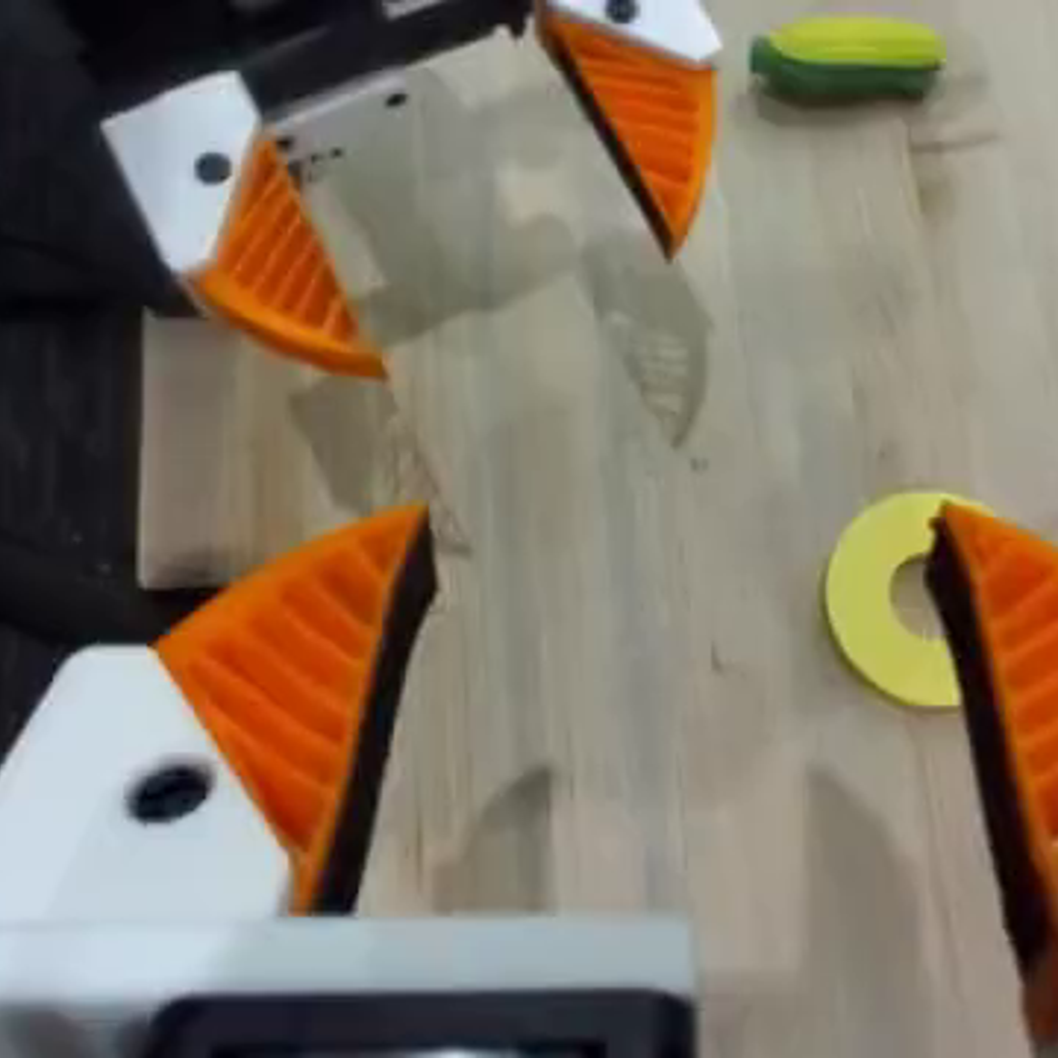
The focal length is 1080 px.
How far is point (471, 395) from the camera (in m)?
0.48
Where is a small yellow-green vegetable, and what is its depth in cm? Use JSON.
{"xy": [839, 57], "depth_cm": 49.4}
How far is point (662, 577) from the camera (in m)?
0.46
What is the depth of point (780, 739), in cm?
43.6
